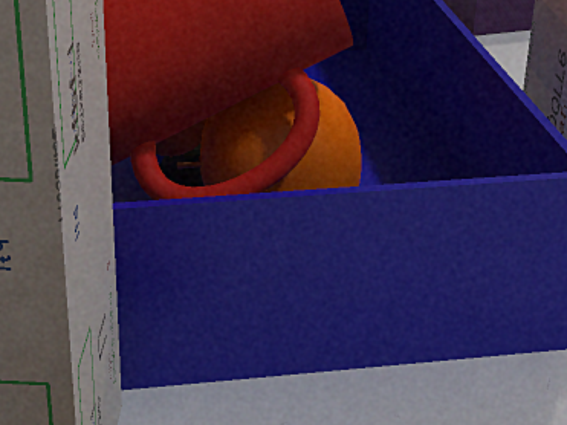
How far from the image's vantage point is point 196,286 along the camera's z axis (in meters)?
0.412

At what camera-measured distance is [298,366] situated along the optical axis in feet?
1.436

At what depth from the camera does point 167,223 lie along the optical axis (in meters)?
0.397

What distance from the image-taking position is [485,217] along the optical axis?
42.0 centimetres

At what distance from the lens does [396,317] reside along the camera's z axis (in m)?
0.435

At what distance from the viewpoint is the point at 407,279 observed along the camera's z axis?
42.7 centimetres

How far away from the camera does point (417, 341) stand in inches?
17.42

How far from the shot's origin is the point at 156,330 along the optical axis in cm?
41.8
